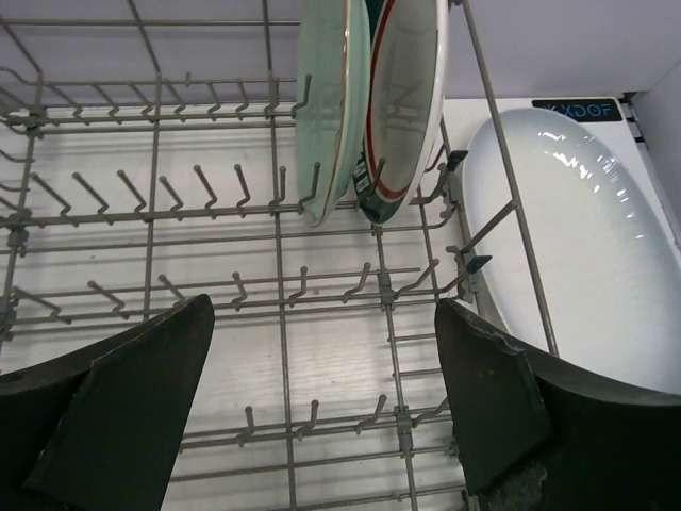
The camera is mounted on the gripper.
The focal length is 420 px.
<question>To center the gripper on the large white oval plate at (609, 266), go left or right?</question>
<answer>right</answer>
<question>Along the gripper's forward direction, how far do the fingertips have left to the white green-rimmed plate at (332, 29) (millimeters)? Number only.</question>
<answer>224</answer>
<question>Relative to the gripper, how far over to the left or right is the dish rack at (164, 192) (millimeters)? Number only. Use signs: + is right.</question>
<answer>-163</answer>
